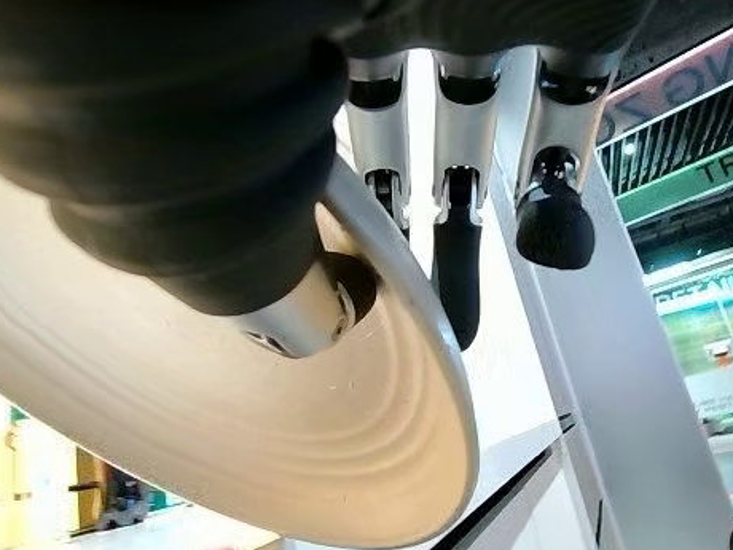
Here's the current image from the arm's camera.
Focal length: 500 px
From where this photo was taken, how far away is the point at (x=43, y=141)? Roughly 5.4 centimeters
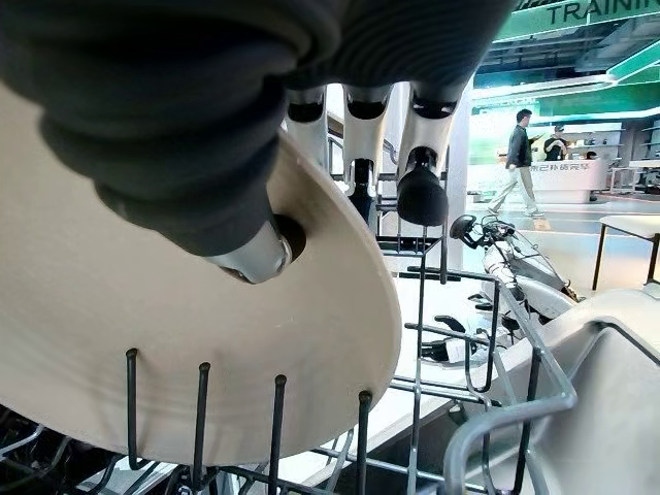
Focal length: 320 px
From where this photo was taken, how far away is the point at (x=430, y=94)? Roughly 9.5 centimeters
